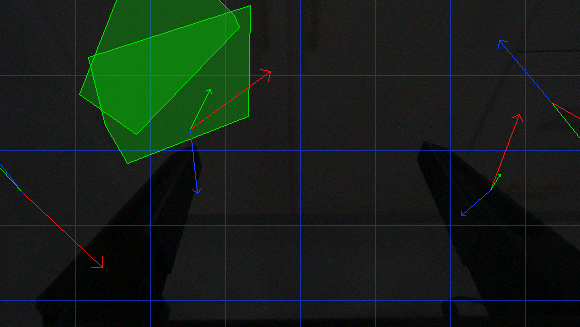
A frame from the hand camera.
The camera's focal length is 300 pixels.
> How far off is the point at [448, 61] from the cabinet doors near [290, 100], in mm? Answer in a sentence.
Measured point to point, the cabinet doors near [290, 100] and the point at [448, 61] are 286 mm apart.
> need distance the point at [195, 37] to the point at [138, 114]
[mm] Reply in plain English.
Straight-line distance, the point at [195, 37] to the point at [138, 114]: 194 mm.
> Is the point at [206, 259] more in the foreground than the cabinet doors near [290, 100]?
no
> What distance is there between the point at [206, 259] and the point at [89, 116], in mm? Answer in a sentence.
From the point at [206, 259] to the point at [89, 116] it is 430 mm.
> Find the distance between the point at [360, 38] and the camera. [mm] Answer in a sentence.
The point at [360, 38] has a depth from the camera of 482 mm.
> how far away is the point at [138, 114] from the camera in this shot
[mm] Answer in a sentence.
The point at [138, 114] has a depth from the camera of 557 mm.
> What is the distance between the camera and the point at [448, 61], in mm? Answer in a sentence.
In this image, the depth of the point at [448, 61] is roughly 514 mm.
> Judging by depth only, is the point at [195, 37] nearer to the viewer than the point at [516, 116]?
yes
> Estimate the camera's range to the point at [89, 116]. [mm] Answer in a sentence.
The distance between the camera and the point at [89, 116] comes out to 555 mm.
